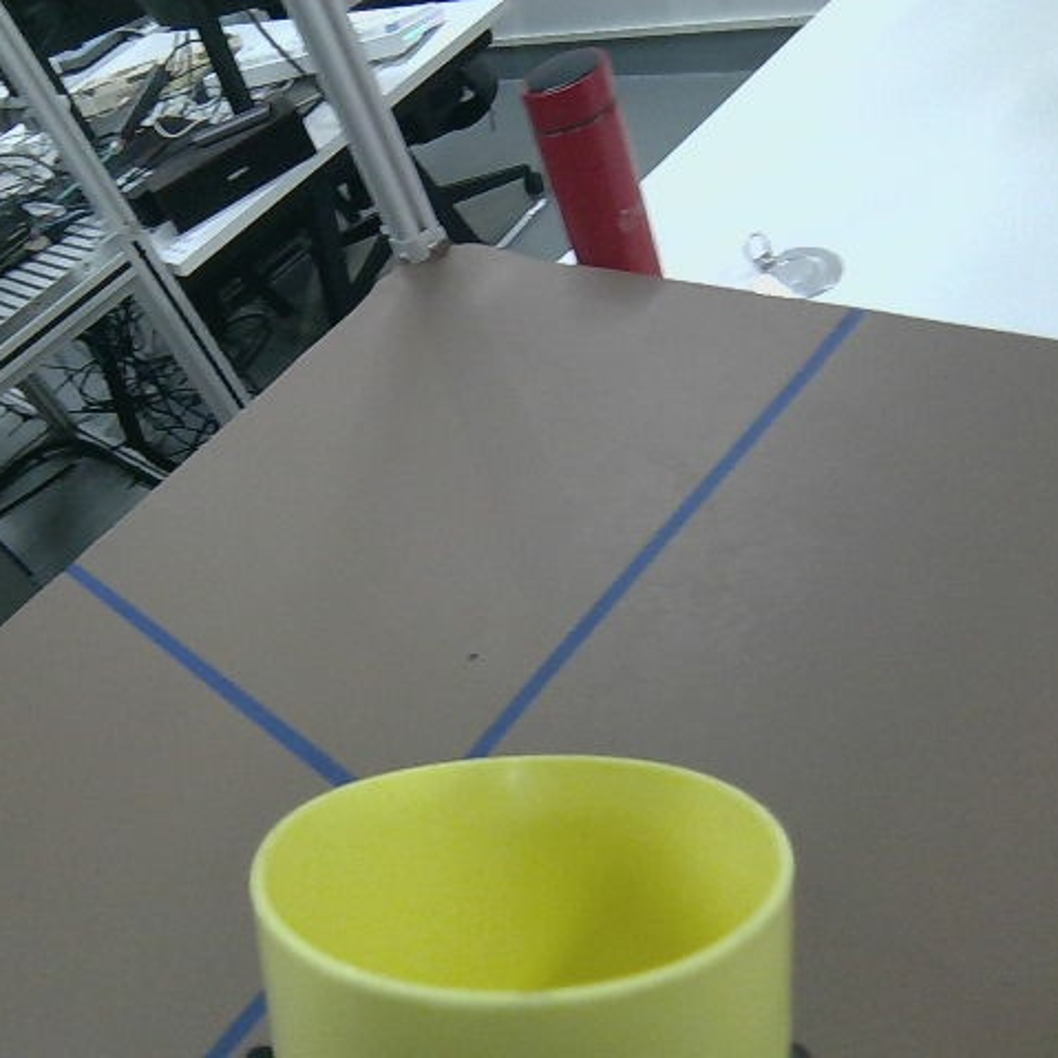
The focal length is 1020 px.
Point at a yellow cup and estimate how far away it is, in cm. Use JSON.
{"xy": [504, 904], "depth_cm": 16.2}
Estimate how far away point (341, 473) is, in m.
0.72
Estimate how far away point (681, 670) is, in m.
0.49
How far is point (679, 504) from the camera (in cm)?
56.9
